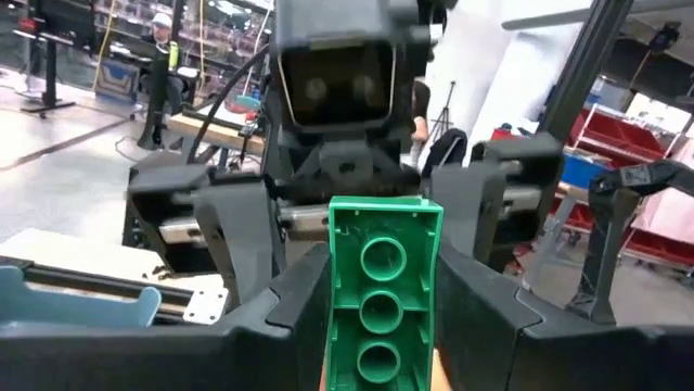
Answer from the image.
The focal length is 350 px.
Give me the depth of the block at column 378, row 284. In feet, please. Reply in plain English.
Answer: 0.3 feet.
What distance is there between the block at column 378, row 284 and point column 550, row 187 (feet)? Reply in plain English.
Answer: About 0.3 feet apart.
Range to point column 214, row 256 (feet)? Reply in plain English.
Answer: The camera is 0.5 feet from point column 214, row 256.
Need to know if point column 550, row 187 is further from the camera than point column 605, row 121. Yes or no?
Answer: no
Of point column 368, row 357 and point column 653, row 242, which sits deeper in the scene? Reply in plain English.
Answer: Point column 653, row 242 lies farther out.
Checking: how far is point column 637, row 120 from my camera right now (feet)? Reply in plain English.
Answer: That's 12.3 feet.
